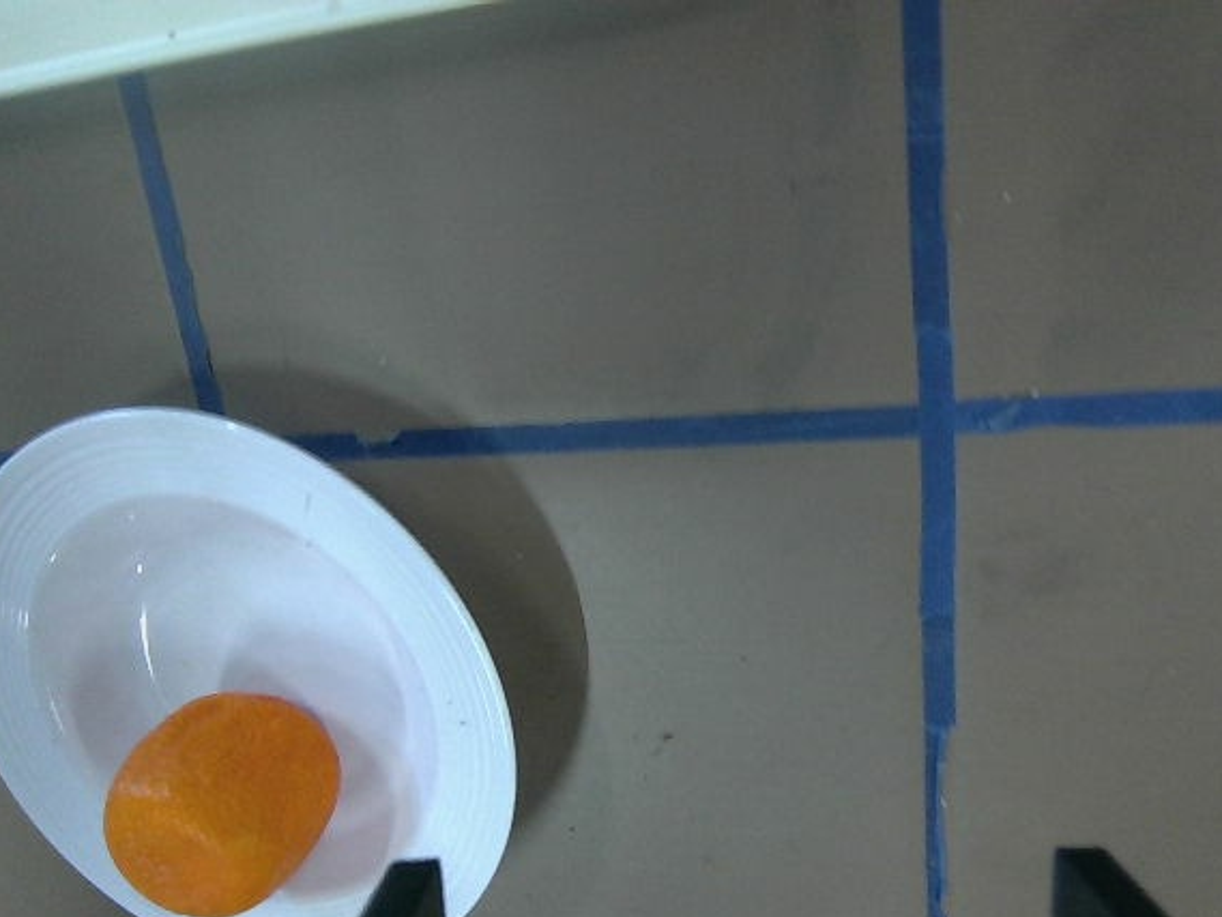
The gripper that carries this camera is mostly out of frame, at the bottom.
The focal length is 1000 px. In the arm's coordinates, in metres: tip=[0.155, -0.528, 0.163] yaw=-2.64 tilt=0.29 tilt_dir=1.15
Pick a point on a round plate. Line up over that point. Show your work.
Round plate: pixel (175, 557)
Where the gripper would land: (825, 552)
Gap right in the picture ≈ -0.229 m
Gap up in the picture ≈ -0.008 m
Picture right, in the arm's axes = (cos(yaw), sin(yaw)) = (cos(-2.64), sin(-2.64)) = (-0.877, -0.481)
Picture up, in the arm's axes = (-sin(yaw), cos(yaw)) = (0.481, -0.877)
Move = gap right · picture right + gap up · picture up = -0.229 · (-0.877, -0.481) + (-0.008) · (0.481, -0.877) = (0.197, 0.117) m
New position = tip + move = (0.155, -0.528) + (0.197, 0.117) = (0.352, -0.411) m
Distance to move = √(0.197² + 0.117²) = 0.229 m
Lined up already (within 0.02 m)? 0.229 ≥ 0.02, so no
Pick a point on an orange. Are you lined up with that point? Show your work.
Orange: pixel (222, 799)
Where the gripper would land: (825, 552)
Gap right in the picture ≈ -0.189 m
Gap up in the picture ≈ -0.075 m
Picture right, in the arm's axes = (cos(yaw), sin(yaw)) = (cos(-2.64), sin(-2.64)) = (-0.877, -0.481)
Picture up, in the arm's axes = (-sin(yaw), cos(yaw)) = (0.481, -0.877)
Move = gap right · picture right + gap up · picture up = -0.189 · (-0.877, -0.481) + (-0.075) · (0.481, -0.877) = (0.130, 0.157) m
New position = tip + move = (0.155, -0.528) + (0.130, 0.157) = (0.285, -0.371) m
Distance to move = √(0.130² + 0.157²) = 0.204 m
Lined up (within 0.02 m)? 0.204 ≥ 0.02, so no
